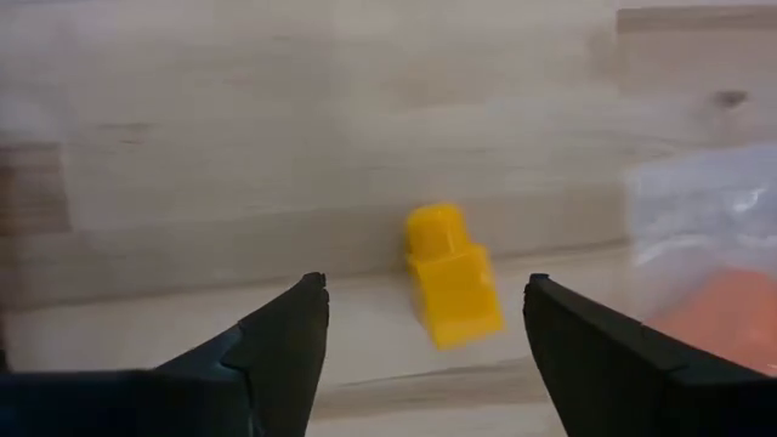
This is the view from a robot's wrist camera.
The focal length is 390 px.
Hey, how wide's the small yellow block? roughly 1.3 in
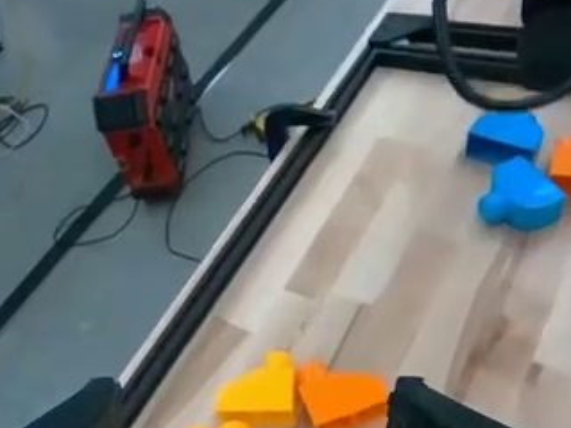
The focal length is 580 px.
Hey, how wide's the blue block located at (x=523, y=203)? roughly 2.5 in
